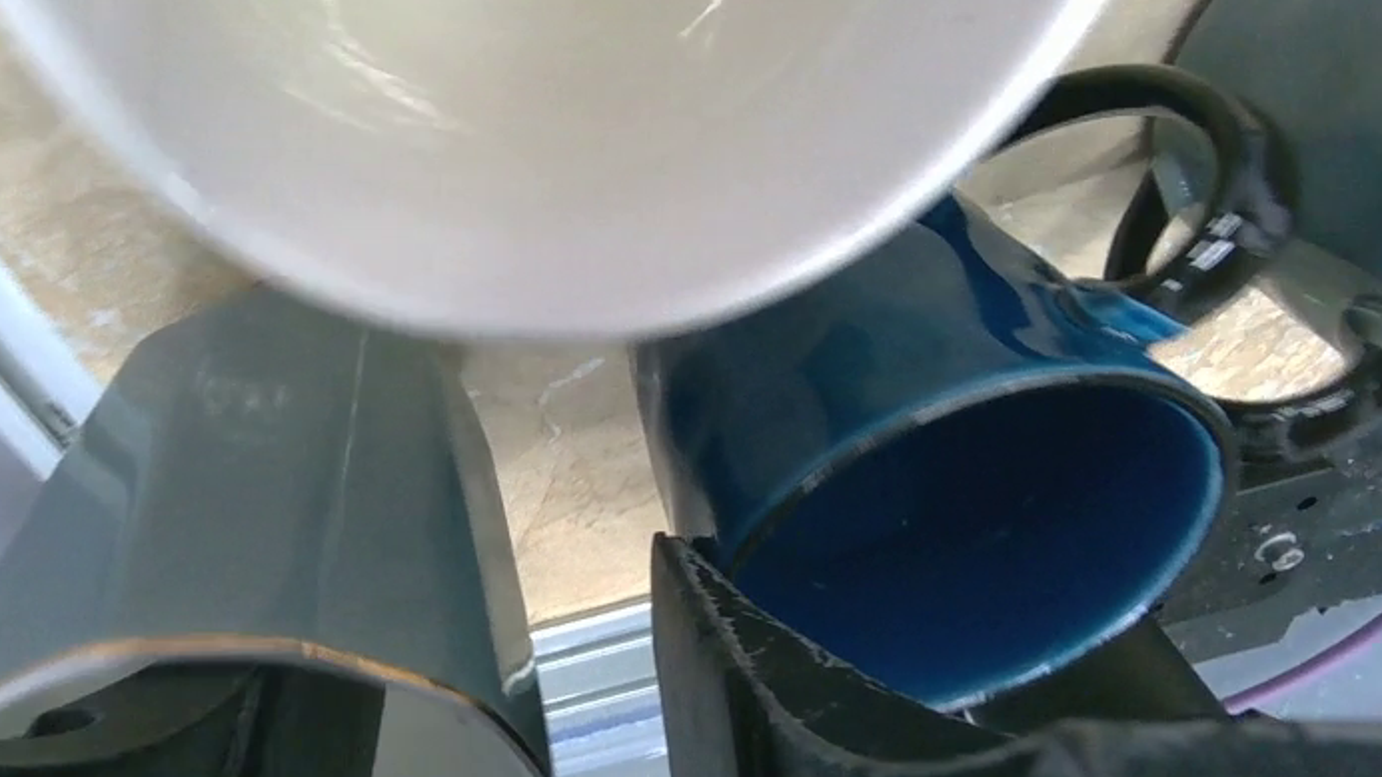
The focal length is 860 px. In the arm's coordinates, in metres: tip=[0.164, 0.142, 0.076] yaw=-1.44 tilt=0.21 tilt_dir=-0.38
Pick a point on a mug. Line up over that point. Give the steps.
Mug: at (941, 464)
Going straight down, the gripper lands at: (504, 338)
Offset right in the image ~ 0.087 m
Offset up in the image ~ -0.005 m
Image right, in the arm's axes = (cos(yaw), sin(yaw)) = (cos(-1.44), sin(-1.44)) = (0.130, -0.991)
Image up, in the arm's axes = (-sin(yaw), cos(yaw)) = (0.991, 0.130)
Move = offset right * image right + offset up * image up = 0.087 * (0.130, -0.991) + (-0.005) * (0.991, 0.130) = (0.006, -0.087) m
Target = tip + move = (0.164, 0.142) + (0.006, -0.087) = (0.170, 0.055) m
Length of the move = sqrt(0.006**2 + (-0.087)**2) = 0.087 m
Lined up already (within 0.02 m)? 0.087 >= 0.02, so no
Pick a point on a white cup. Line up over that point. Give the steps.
White cup: at (554, 198)
Going straight down, the gripper lands at: (504, 338)
Offset right in the image ~ 0.003 m
Offset up in the image ~ 0.074 m
Image right, in the arm's axes = (cos(yaw), sin(yaw)) = (cos(-1.44), sin(-1.44)) = (0.130, -0.991)
Image up, in the arm's axes = (-sin(yaw), cos(yaw)) = (0.991, 0.130)
Move = offset right * image right + offset up * image up = 0.003 * (0.130, -0.991) + 0.074 * (0.991, 0.130) = (0.074, 0.007) m
Target = tip + move = (0.164, 0.142) + (0.074, 0.007) = (0.238, 0.149) m
Length of the move = sqrt(0.074**2 + 0.007**2) = 0.074 m
Lined up already (within 0.02 m)? 0.074 >= 0.02, so no
